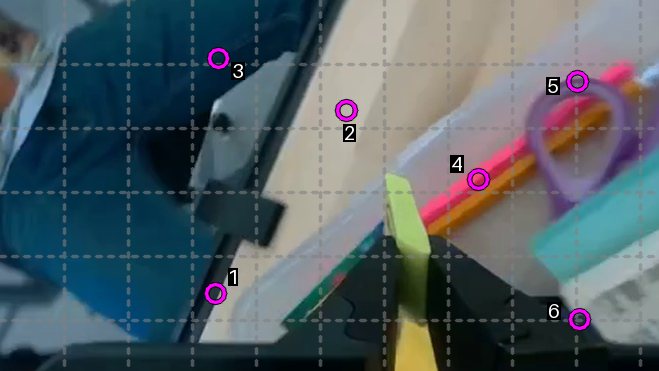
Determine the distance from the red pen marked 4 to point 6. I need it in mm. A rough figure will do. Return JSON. {"answer_mm": 62}
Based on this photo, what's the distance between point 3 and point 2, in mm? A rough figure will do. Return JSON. {"answer_mm": 439}
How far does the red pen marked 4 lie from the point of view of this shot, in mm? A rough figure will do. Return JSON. {"answer_mm": 168}
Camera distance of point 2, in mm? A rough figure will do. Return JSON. {"answer_mm": 223}
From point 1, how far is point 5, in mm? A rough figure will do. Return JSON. {"answer_mm": 195}
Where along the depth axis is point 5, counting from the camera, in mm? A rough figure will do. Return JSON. {"answer_mm": 144}
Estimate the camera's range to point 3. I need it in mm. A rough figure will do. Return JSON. {"answer_mm": 608}
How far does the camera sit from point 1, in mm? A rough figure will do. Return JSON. {"answer_mm": 234}
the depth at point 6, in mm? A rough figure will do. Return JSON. {"answer_mm": 130}
